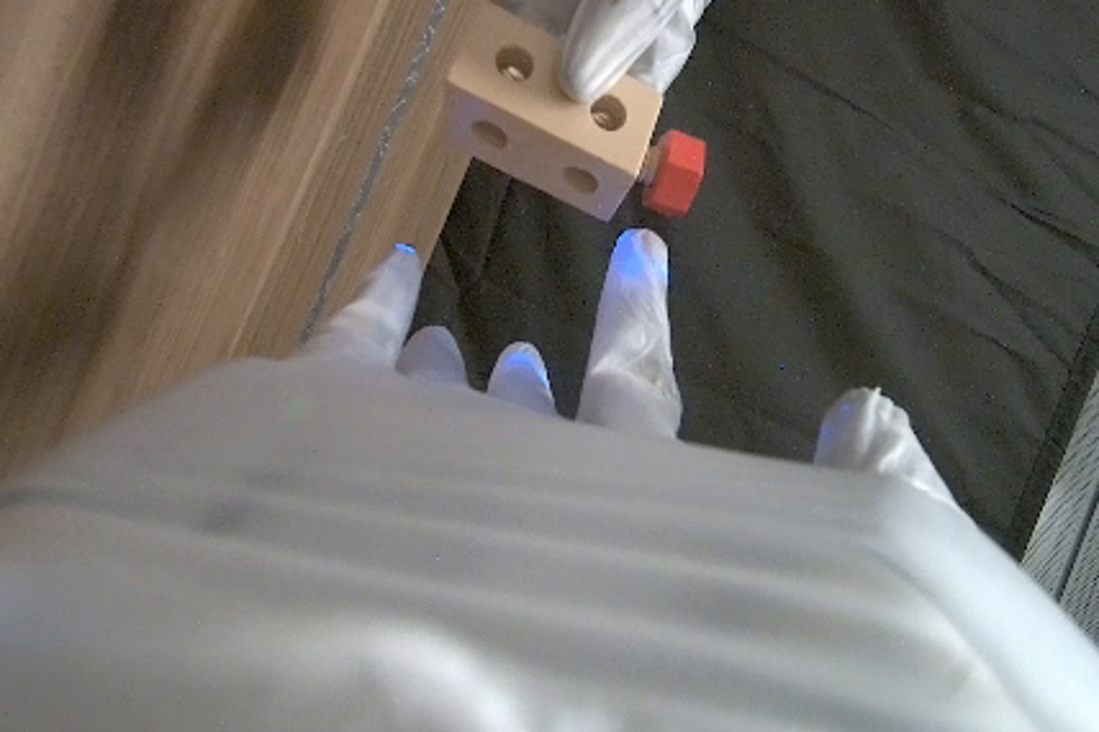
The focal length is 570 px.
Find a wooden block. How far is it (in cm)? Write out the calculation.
Position in the image: (561, 145)
Endpoints: (453, 66), (643, 161)
Size in the image = sqrt((643 - 453)^2 + (161 - 66)^2) = 212 px
True size ≈ 6.1 cm
Distance = focal length * true size / size in the image = 570 * 6.1 / 212 = 16.4 cm
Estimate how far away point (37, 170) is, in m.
0.180
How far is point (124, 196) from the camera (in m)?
0.215
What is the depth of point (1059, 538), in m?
1.216
